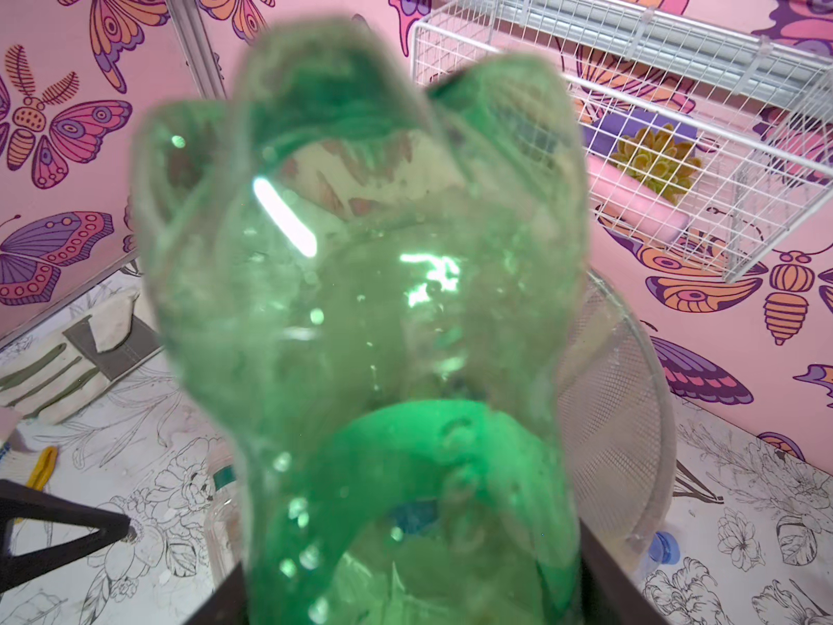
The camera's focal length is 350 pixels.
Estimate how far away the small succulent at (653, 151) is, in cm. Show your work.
Real span ≈ 5.2 cm
Edges: (631, 137), (693, 178)
Apparent span = √((693 − 631)² + (178 − 137)²) = 74 px
Distance from the camera = focal length × real span / apparent span = 350 × 5.2 / 74 = 24.6 cm
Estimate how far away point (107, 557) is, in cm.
38.2
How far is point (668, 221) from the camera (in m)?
0.241
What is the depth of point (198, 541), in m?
0.397
